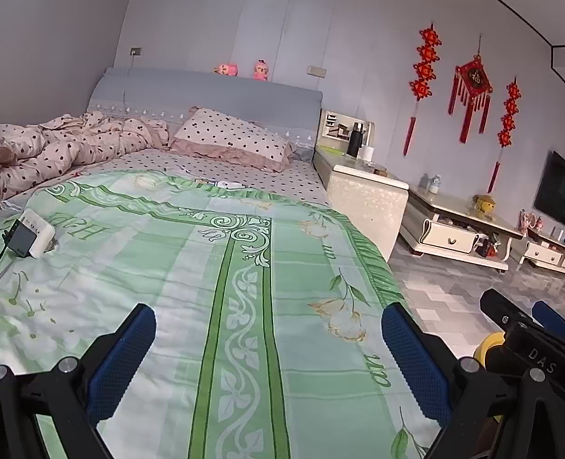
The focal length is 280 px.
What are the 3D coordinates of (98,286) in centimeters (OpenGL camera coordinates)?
(-31.1, -9.9, -39.7)

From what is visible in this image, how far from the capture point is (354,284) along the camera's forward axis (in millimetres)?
556

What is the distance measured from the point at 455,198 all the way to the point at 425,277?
1.206m

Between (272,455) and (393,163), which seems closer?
(272,455)

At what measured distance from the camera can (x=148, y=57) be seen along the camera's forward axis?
6.762 ft

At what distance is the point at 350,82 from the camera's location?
2.204m

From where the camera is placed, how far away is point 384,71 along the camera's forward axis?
7.049 ft

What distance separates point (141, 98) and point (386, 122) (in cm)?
215.5

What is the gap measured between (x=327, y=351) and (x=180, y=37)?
2704 mm

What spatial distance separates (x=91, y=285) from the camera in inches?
15.44

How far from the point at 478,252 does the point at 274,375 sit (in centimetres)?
266.7

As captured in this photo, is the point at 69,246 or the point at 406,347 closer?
the point at 406,347

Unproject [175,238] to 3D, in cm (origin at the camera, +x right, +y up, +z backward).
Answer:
(-24.3, -2.1, -61.2)

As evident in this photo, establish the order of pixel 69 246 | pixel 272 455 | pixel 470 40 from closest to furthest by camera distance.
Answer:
pixel 272 455
pixel 69 246
pixel 470 40

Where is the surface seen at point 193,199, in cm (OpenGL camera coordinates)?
(-27.3, 9.2, -83.6)

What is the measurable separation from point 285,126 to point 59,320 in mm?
1979

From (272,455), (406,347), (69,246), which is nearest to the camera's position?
(406,347)

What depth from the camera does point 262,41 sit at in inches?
80.91

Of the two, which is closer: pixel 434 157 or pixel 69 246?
pixel 69 246

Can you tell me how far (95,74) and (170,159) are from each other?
1.522 metres

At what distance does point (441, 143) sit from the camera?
7.842 feet

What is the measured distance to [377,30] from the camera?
1.983 metres

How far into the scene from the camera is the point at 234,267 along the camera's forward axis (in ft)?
1.839
